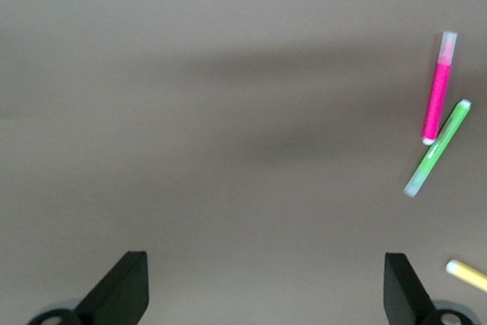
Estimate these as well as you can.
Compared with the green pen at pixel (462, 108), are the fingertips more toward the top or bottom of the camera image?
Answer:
The fingertips are closer to the bottom edge than the green pen at pixel (462, 108).
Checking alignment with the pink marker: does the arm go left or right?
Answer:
The answer is right.
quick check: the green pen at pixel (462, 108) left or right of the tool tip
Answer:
Should be right.
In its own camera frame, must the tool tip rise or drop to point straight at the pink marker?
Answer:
Camera frame says up.
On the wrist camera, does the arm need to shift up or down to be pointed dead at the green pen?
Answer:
Looks like up.
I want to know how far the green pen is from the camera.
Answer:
18.1 inches.
